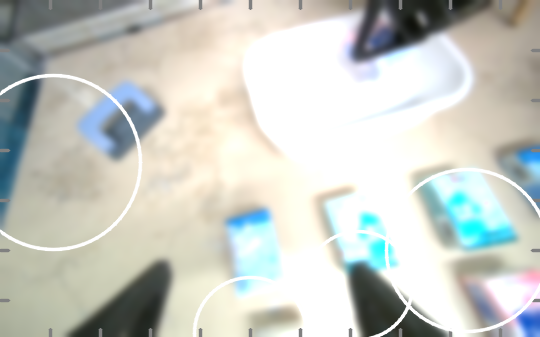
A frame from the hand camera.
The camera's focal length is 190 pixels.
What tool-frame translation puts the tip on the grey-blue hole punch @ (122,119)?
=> Left by 22.3 cm, then up by 0.9 cm, then forward by 23.8 cm.
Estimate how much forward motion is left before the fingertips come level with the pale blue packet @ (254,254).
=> About 7.4 cm.
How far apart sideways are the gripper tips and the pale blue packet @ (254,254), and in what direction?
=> Left by 0.7 cm.
